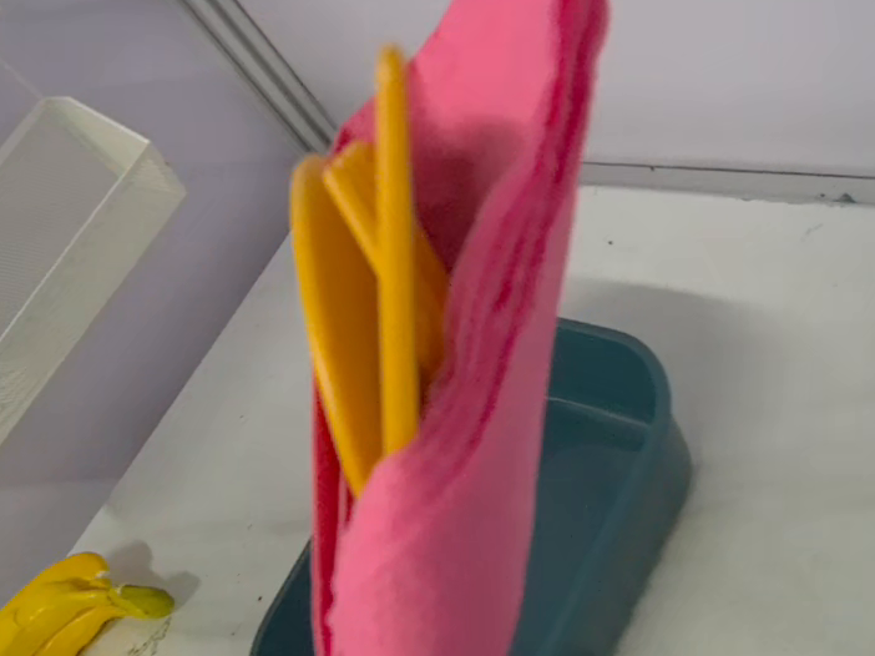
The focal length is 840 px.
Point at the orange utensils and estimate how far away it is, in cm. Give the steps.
Location: (365, 293)
Opposite edges: (300, 285), (438, 259)
Size in pixels = sqrt((438 - 300)^2 + (285 - 259)^2) = 140 px
Physical size ≈ 1.3 cm
Depth = focal length * physical size / size in pixels = 840 * 1.3 / 140 = 7.8 cm
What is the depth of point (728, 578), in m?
0.379
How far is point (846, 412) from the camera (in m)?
0.388
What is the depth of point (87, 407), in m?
0.762
